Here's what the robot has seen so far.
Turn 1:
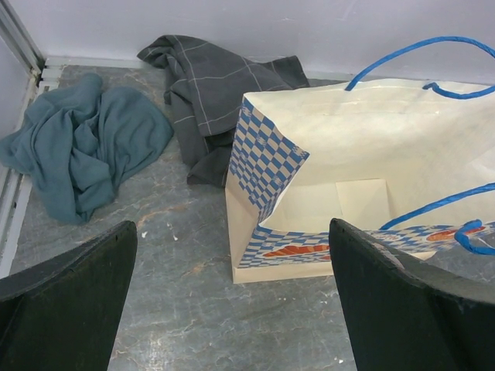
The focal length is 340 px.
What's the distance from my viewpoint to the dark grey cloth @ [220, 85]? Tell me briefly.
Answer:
Somewhere near 54.5 centimeters.
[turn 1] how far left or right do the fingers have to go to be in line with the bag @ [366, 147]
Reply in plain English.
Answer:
16.6 centimeters to the right to line up with the bag @ [366, 147].
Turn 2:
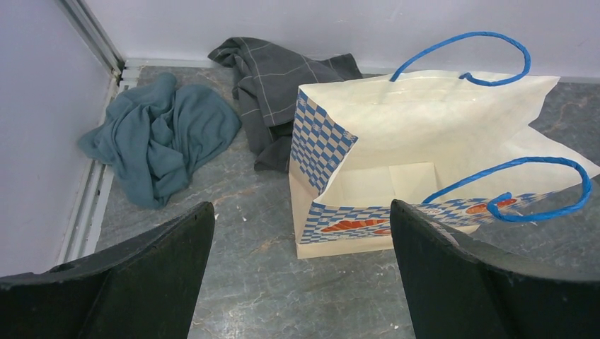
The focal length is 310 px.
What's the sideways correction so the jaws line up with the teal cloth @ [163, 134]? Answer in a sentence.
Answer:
It's 22.2 centimeters to the left.
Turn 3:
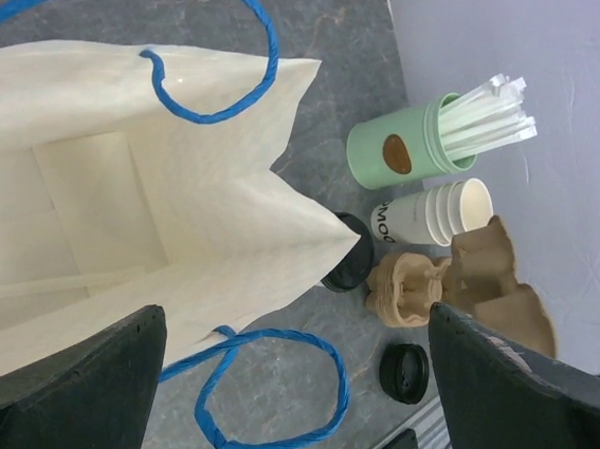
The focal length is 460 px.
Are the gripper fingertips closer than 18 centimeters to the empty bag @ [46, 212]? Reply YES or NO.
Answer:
NO
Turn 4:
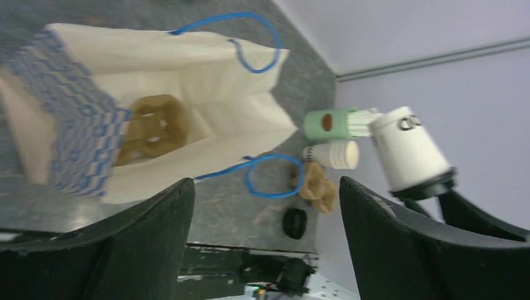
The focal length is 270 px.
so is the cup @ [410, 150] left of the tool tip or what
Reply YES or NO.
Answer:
NO
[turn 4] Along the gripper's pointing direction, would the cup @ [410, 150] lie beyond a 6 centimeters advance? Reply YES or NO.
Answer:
YES
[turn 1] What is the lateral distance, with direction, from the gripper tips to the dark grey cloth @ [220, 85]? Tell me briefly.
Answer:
2.1 centimeters to the left or so.
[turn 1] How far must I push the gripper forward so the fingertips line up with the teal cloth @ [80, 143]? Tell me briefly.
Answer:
The teal cloth @ [80, 143]: 27.4 centimeters.
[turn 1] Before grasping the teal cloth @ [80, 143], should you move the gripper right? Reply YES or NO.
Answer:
NO
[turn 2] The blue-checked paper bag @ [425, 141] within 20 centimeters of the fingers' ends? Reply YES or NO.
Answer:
NO
